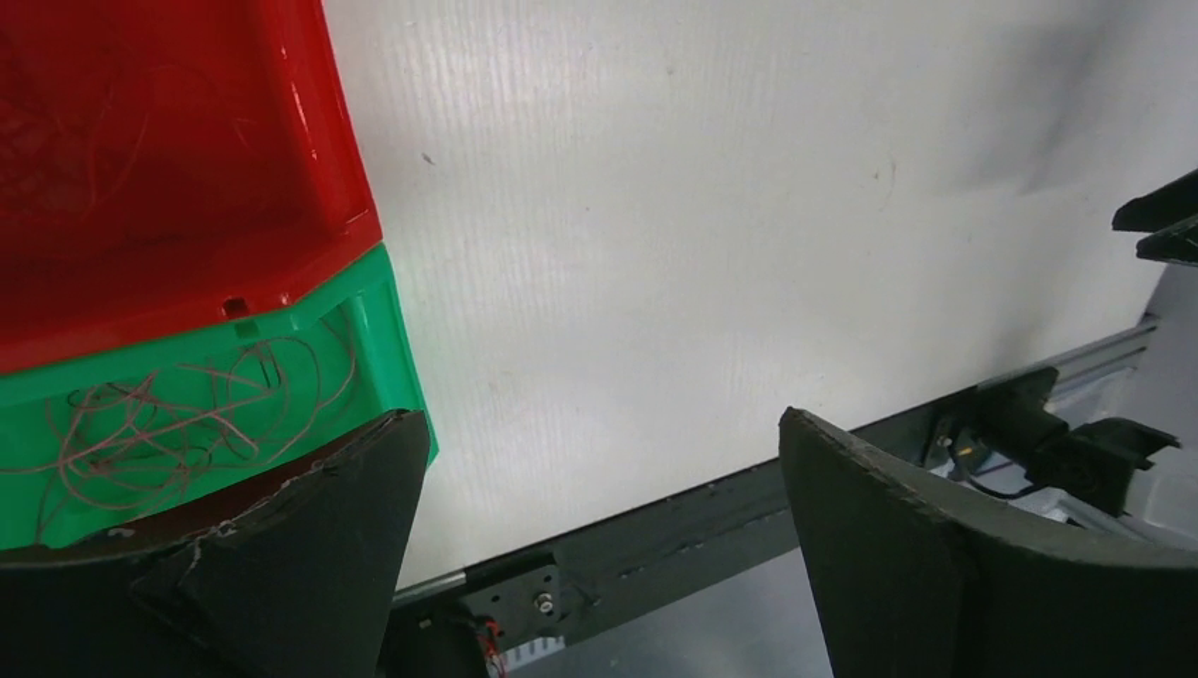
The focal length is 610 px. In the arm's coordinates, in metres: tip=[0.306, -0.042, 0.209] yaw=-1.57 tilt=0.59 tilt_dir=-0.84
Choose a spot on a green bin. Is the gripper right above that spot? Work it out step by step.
Green bin: pixel (370, 318)
Spot straight below the gripper: (429, 220)
Gap right in the image ≈ -0.038 m
Gap up in the image ≈ -0.028 m
Image right, in the arm's axes = (cos(yaw), sin(yaw)) = (cos(-1.57), sin(-1.57)) = (0.001, -1.000)
Image up, in the arm's axes = (-sin(yaw), cos(yaw)) = (1.000, 0.001)
Move = gap right × image right + gap up × image up = -0.038 × (0.001, -1.000) + (-0.028) × (1.000, 0.001) = (-0.028, 0.038) m
Target = tip + move = (0.306, -0.042) + (-0.028, 0.038) = (0.278, -0.004) m
Distance to move = √((-0.028)² + 0.038²) = 0.047 m
Lined up (within 0.02 m)? 0.047 ≥ 0.02, so no
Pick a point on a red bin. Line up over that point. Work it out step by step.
Red bin: pixel (332, 141)
Spot straight below the gripper: (429, 220)
Gap right in the image ≈ -0.040 m
Gap up in the image ≈ 0.048 m
Image right, in the arm's axes = (cos(yaw), sin(yaw)) = (cos(-1.57), sin(-1.57)) = (0.001, -1.000)
Image up, in the arm's axes = (-sin(yaw), cos(yaw)) = (1.000, 0.001)
Move = gap right × image right + gap up × image up = -0.040 × (0.001, -1.000) + 0.048 × (1.000, 0.001) = (0.048, 0.040) m
Target = tip + move = (0.306, -0.042) + (0.048, 0.040) = (0.354, -0.002) m
Distance to move = √(0.048² + 0.040²) = 0.062 m
Lined up before the move (within 0.02 m)? 0.062 ≥ 0.02, so no
